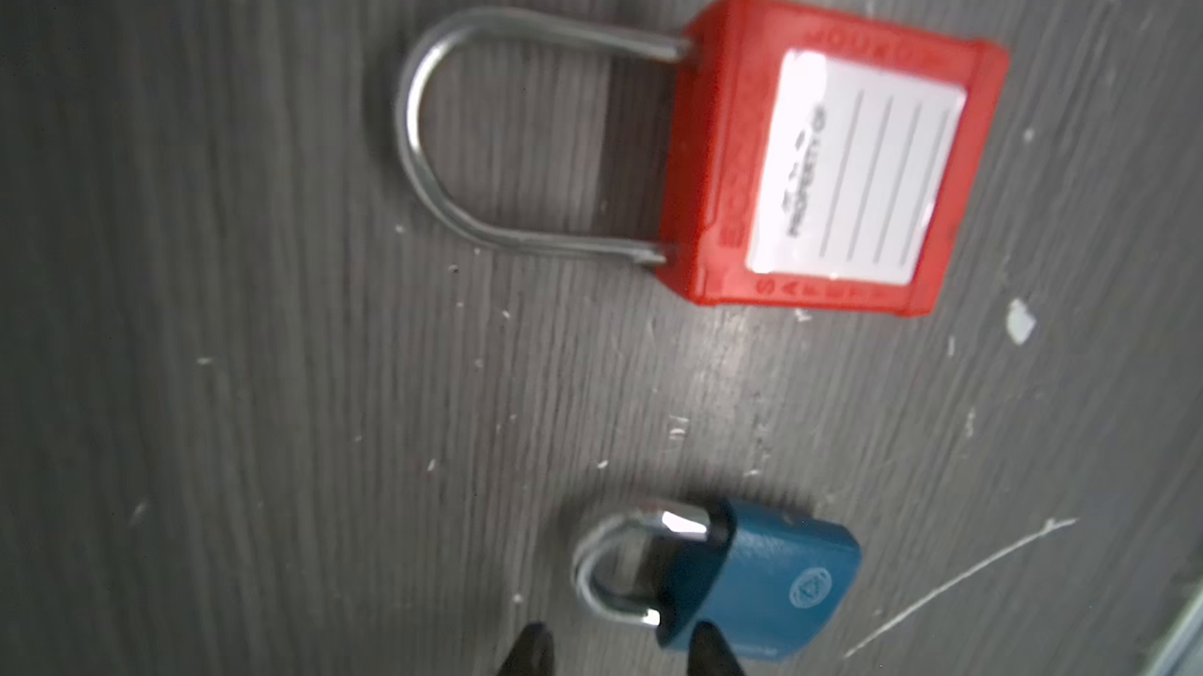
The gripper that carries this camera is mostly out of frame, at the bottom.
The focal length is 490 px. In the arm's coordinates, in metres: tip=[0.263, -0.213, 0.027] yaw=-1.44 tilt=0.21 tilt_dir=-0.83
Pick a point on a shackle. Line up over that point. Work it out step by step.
Shackle: at (470, 24)
Spot straight below the gripper: (601, 598)
Gap right in the image ≈ -0.018 m
Gap up in the image ≈ 0.099 m
Image right, in the arm's axes = (cos(yaw), sin(yaw)) = (cos(-1.44), sin(-1.44)) = (0.130, -0.991)
Image up, in the arm's axes = (-sin(yaw), cos(yaw)) = (0.991, 0.130)
Move = gap right · image right + gap up · image up = -0.018 · (0.130, -0.991) + 0.099 · (0.991, 0.130) = (0.096, 0.031) m
New position = tip + move = (0.263, -0.213) + (0.096, 0.031) = (0.359, -0.182) m
Distance to move = √(0.096² + 0.031²) = 0.101 m
Lined up before moving (within 0.02 m)? 0.101 ≥ 0.02, so no
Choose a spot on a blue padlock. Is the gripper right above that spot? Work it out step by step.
Blue padlock: at (761, 574)
Spot straight below the gripper: (601, 598)
Gap right in the image ≈ 0.032 m
Gap up in the image ≈ 0.008 m
Image right, in the arm's axes = (cos(yaw), sin(yaw)) = (cos(-1.44), sin(-1.44)) = (0.130, -0.991)
Image up, in the arm's axes = (-sin(yaw), cos(yaw)) = (0.991, 0.130)
Move = gap right · image right + gap up · image up = 0.032 · (0.130, -0.991) + 0.008 · (0.991, 0.130) = (0.012, -0.031) m
New position = tip + move = (0.263, -0.213) + (0.012, -0.031) = (0.275, -0.244) m
Distance to move = √(0.012² + (-0.031)²) = 0.033 m
Lined up (within 0.02 m)? 0.033 ≥ 0.02, so no
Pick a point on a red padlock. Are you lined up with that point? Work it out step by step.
Red padlock: at (833, 112)
Spot straight below the gripper: (601, 598)
Gap right in the image ≈ 0.031 m
Gap up in the image ≈ 0.089 m
Image right, in the arm's axes = (cos(yaw), sin(yaw)) = (cos(-1.44), sin(-1.44)) = (0.130, -0.991)
Image up, in the arm's axes = (-sin(yaw), cos(yaw)) = (0.991, 0.130)
Move = gap right · image right + gap up · image up = 0.031 · (0.130, -0.991) + 0.089 · (0.991, 0.130) = (0.092, -0.019) m
New position = tip + move = (0.263, -0.213) + (0.092, -0.019) = (0.355, -0.232) m
Distance to move = √(0.092² + (-0.019)²) = 0.094 m
Lined up (within 0.02 m)? 0.094 ≥ 0.02, so no
